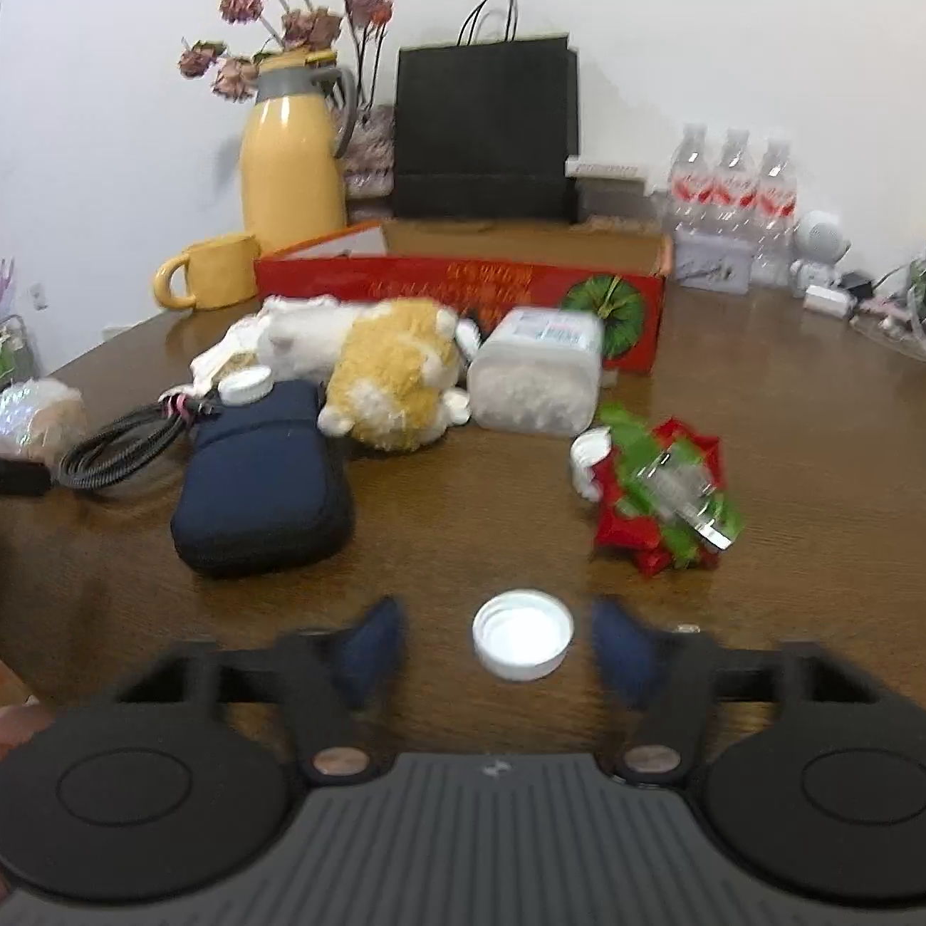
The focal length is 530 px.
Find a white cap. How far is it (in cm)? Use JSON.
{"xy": [523, 636], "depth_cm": 15.9}
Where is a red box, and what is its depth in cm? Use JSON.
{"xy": [459, 285], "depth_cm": 35.4}
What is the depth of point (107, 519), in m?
0.21
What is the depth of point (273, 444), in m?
0.22
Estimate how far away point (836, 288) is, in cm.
62.4
